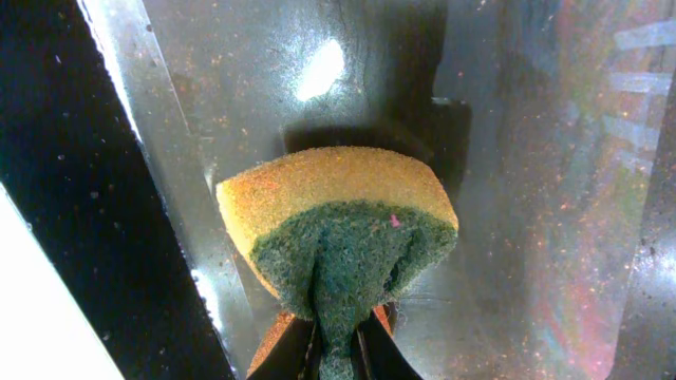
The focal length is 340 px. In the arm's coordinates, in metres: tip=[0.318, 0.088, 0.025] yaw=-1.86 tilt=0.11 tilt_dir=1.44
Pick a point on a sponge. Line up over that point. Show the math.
Sponge: pixel (339, 215)
Where the gripper would land: (334, 314)
Gap right in the picture ≈ 0.002 m
Gap up in the picture ≈ 0.036 m
Picture right, in the arm's axes = (cos(yaw), sin(yaw)) = (cos(-1.86), sin(-1.86)) = (-0.285, -0.958)
Picture up, in the arm's axes = (-sin(yaw), cos(yaw)) = (0.958, -0.285)
Move = gap right × picture right + gap up × picture up = 0.002 × (-0.285, -0.958) + 0.036 × (0.958, -0.285) = (0.034, -0.012) m
New position = tip + move = (0.318, 0.088) + (0.034, -0.012) = (0.352, 0.076) m
Distance to move = √(0.034² + (-0.012)²) = 0.036 m
Lined up already (within 0.02 m)? 0.036 ≥ 0.02, so no
